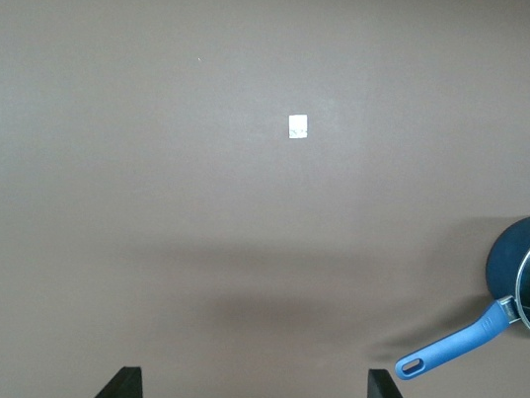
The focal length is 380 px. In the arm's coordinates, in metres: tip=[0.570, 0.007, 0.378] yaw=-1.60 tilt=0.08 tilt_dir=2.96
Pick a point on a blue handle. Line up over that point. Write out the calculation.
Blue handle: at (492, 321)
Going straight down, the gripper lands at: (276, 228)
Error right in the image ≈ 0.270 m
Error up in the image ≈ -0.107 m
Image right, in the arm's axes = (cos(yaw), sin(yaw)) = (cos(-1.60), sin(-1.60)) = (-0.029, -1.000)
Image up, in the arm's axes = (-sin(yaw), cos(yaw)) = (1.000, -0.029)
Move = error right · image right + error up · image up = 0.270 · (-0.029, -1.000) + (-0.107) · (1.000, -0.029) = (-0.115, -0.267) m
Target = tip + move = (0.570, 0.007) + (-0.115, -0.267) = (0.455, -0.260) m
Distance to move = √((-0.115)² + (-0.267)²) = 0.291 m
Lined up before the move (within 0.02 m)? 0.291 ≥ 0.02, so no
